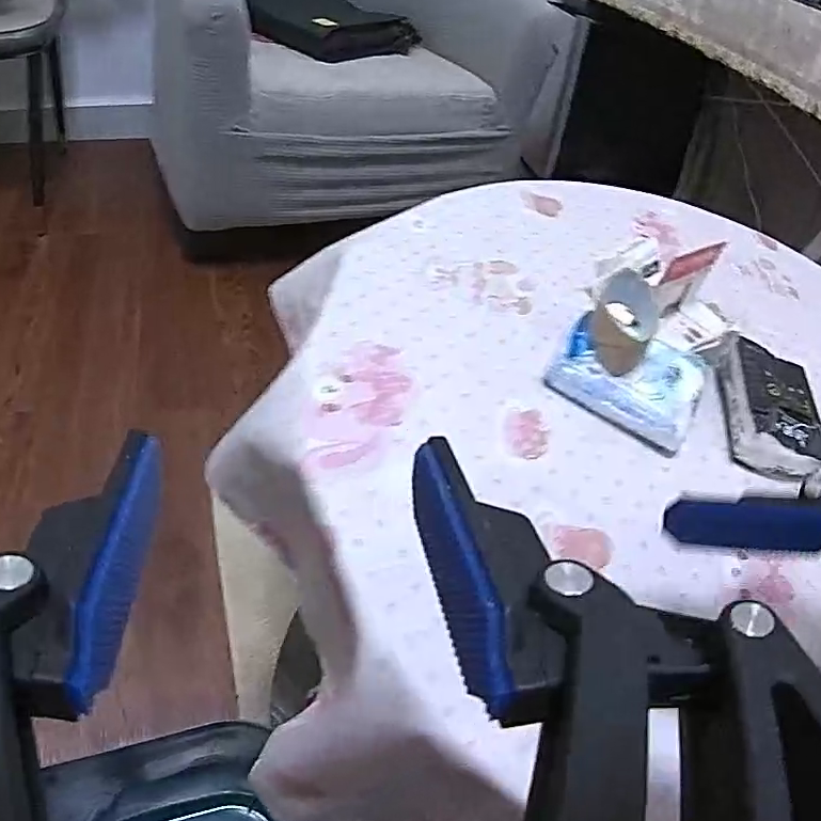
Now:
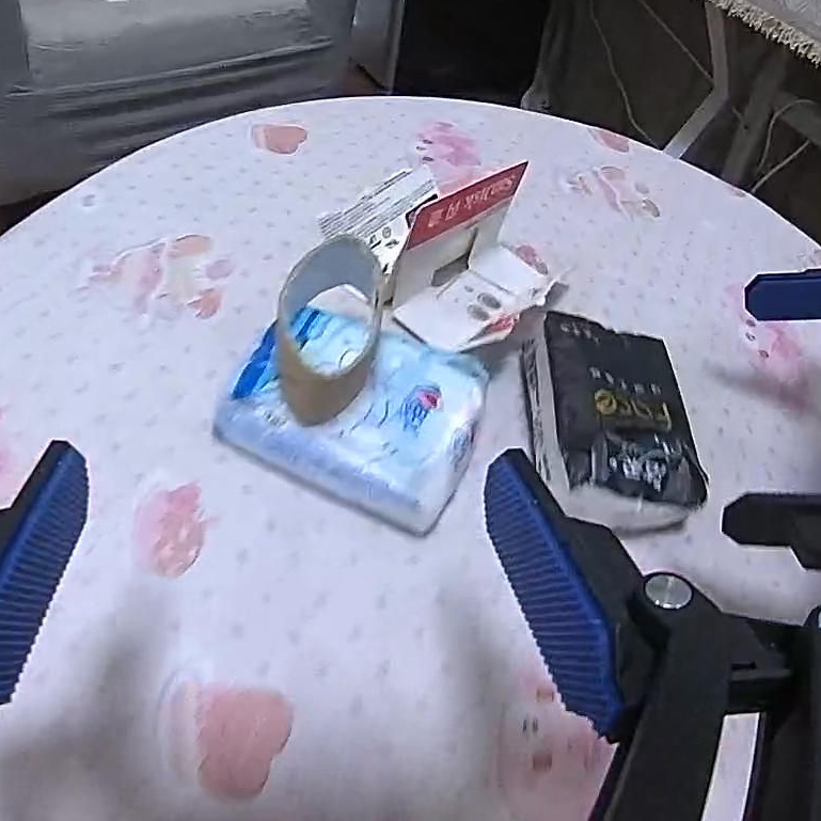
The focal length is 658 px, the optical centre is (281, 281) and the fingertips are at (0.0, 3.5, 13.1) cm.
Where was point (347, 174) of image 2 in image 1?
[594, 238]
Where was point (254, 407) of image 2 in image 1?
[579, 364]
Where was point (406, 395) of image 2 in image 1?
[664, 369]
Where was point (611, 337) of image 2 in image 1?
[773, 359]
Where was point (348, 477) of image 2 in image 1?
[633, 411]
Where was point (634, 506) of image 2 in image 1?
[789, 454]
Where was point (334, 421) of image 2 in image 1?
[626, 376]
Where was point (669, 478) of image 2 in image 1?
[809, 440]
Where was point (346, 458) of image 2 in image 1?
[634, 398]
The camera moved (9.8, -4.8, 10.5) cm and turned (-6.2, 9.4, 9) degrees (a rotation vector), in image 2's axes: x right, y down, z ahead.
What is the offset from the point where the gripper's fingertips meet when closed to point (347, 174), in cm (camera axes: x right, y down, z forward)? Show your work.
Same point in image 1: (594, 238)
Lens distortion: too large to triangulate
Depth ≈ 31.9 cm
Right of the camera ≈ 3.3 cm
Down from the camera ≈ -5.3 cm
From the fingertips = (right, down, depth) - fingertips = (3.3, -5.3, 31.9) - (0.0, 3.5, 13.1) = (3.3, -8.8, 18.8) cm
Between the fingers? no
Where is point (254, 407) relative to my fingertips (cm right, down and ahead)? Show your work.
Same point in image 1: (579, 364)
Lens distortion: too large to triangulate
Depth ≈ 19.0 cm
Right of the camera = (x - centre x) · depth / focal length = (254 - 281) · 19.0 / 658 = -0.8 cm
Down from the camera = (y - centre y) · depth / focal length = (407 - 281) · 19.0 / 658 = 3.6 cm
From the fingertips = (right, down, depth) - fingertips = (-0.8, 3.6, 19.0) - (0.0, 3.5, 13.1) = (-0.8, 0.1, 5.9) cm
Between the fingers? no
